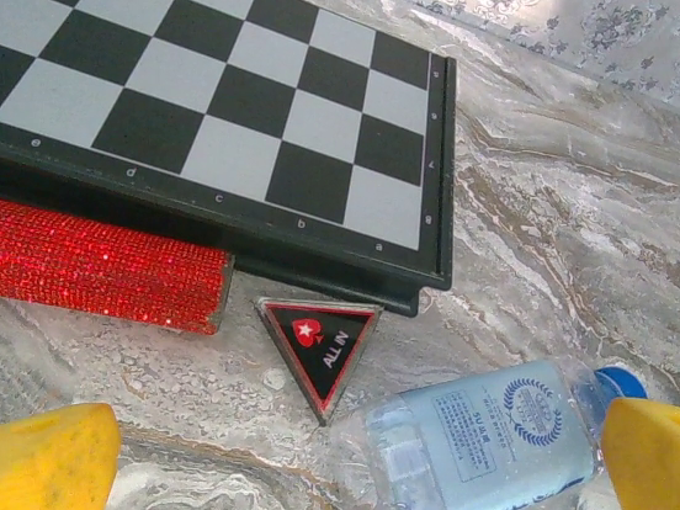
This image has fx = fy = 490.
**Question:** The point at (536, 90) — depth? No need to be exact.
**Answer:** 42cm.

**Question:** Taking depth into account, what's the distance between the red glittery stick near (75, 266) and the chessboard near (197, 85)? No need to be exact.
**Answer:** roughly 11cm

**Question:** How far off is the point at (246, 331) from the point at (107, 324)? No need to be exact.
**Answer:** Around 6cm, point to point.

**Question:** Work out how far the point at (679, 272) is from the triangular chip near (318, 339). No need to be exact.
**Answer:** About 30cm.

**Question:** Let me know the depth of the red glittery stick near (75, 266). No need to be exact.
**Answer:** 19cm or so.

